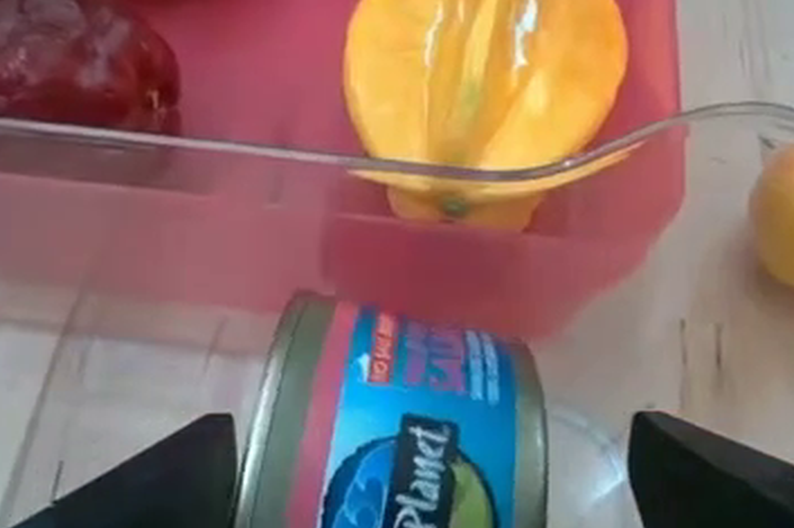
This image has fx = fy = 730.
(1) Would the camera flash's light be stronger by the time it reached the tuna can located at column 405, row 502 than at the yellow starfruit located at column 484, row 52?
Solution: yes
(2) Considering only the yellow starfruit located at column 484, row 52 and the tuna can located at column 405, row 502, is the yellow starfruit located at column 484, row 52 in the background or the foreground?
Solution: the background
